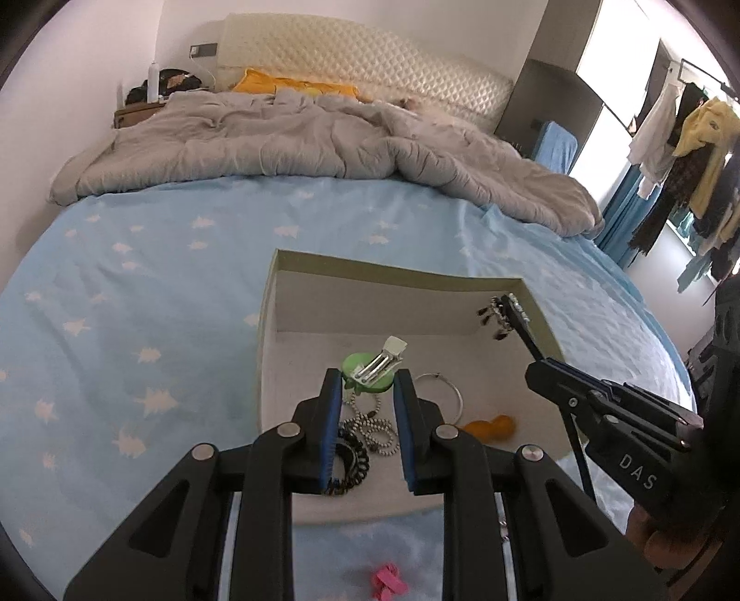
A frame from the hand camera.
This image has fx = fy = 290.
How far from the camera would you say the surface at column 593, row 183 is? roughly 1399 mm
Next, the distance between the surface at column 163, row 170 and the surface at column 582, row 281. roughly 943 mm
Let me know the depth of the surface at column 582, row 281. roughly 559 mm
